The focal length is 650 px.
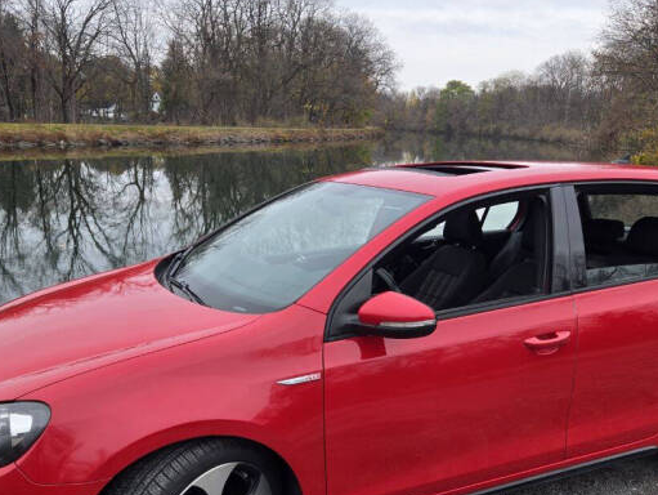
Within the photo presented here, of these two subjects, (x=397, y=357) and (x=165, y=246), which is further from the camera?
(x=165, y=246)

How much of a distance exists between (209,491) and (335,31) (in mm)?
72825

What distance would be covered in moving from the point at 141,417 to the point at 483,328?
4.49 feet

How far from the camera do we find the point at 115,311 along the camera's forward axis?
2.62m

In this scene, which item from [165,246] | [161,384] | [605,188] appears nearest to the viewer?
[161,384]

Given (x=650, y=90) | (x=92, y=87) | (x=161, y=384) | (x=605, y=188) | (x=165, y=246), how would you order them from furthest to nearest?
(x=92, y=87)
(x=650, y=90)
(x=165, y=246)
(x=605, y=188)
(x=161, y=384)

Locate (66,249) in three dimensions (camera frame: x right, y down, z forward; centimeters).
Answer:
(-495, 5, 1240)

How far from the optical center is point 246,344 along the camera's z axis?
2269mm

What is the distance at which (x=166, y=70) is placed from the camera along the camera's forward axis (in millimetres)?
58125

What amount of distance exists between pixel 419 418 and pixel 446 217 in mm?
846

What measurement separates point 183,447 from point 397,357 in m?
0.83

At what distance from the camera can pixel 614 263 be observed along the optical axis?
3069 mm

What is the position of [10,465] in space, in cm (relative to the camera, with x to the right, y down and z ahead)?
(-97, 67, 196)

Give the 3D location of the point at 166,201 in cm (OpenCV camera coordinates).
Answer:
(-468, -129, 1908)

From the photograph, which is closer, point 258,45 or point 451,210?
point 451,210

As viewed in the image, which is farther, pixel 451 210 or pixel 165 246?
pixel 165 246

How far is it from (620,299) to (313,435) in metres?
1.55

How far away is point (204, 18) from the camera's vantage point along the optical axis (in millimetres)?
63017

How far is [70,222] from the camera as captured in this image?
49.0 feet

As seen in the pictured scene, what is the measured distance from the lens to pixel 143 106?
57.0 m

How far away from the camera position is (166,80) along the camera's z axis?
5783 cm

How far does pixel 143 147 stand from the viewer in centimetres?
4290

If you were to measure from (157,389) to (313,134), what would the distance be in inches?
2476
